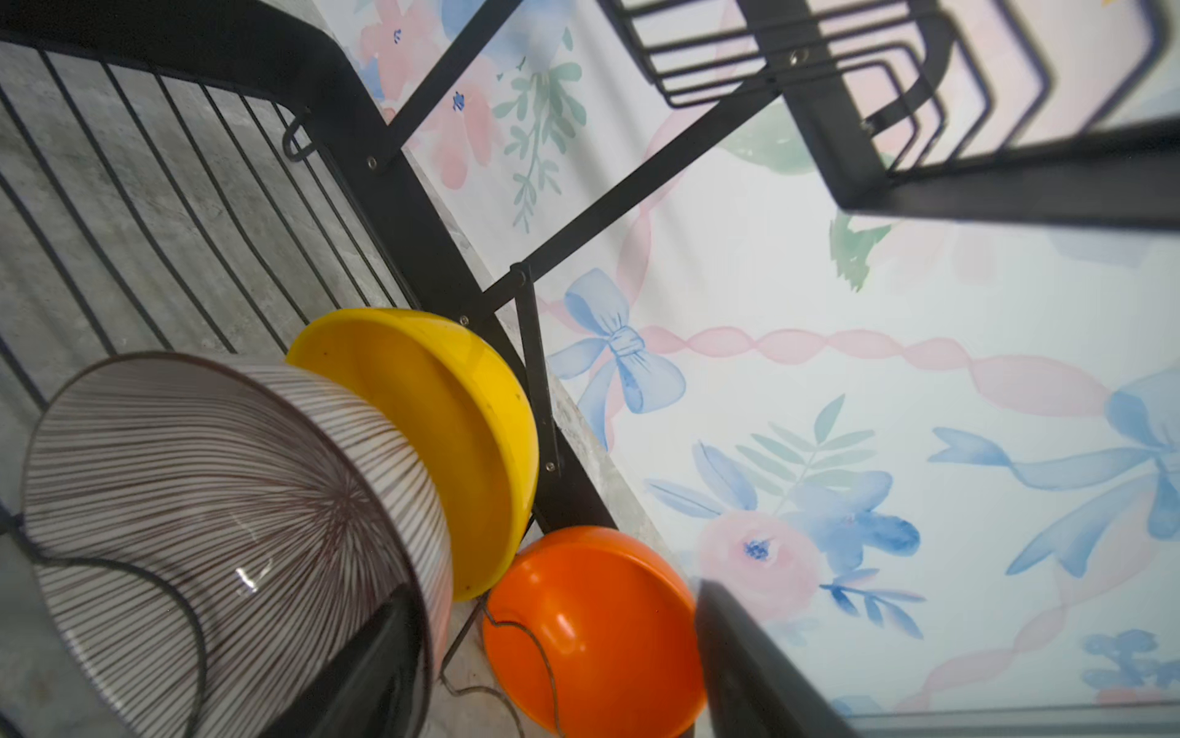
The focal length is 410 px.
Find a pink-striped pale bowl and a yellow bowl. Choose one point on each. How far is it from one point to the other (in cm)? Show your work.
Pink-striped pale bowl: at (223, 511), depth ~ 13.8 cm
Yellow bowl: at (434, 434), depth ~ 13.7 cm
Gap in the image plane ~ 7.5 cm
Depth gap = 13.8 - 13.7 = 0.1 cm
Total distance = sqrt(gap in the image plane**2 + depth gap**2) = sqrt(7.5**2 + 0.1**2) = 7.5 cm
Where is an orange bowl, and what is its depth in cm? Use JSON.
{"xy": [593, 626], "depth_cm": 21.7}
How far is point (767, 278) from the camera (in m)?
0.333
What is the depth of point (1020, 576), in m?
0.364
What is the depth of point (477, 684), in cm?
21.0
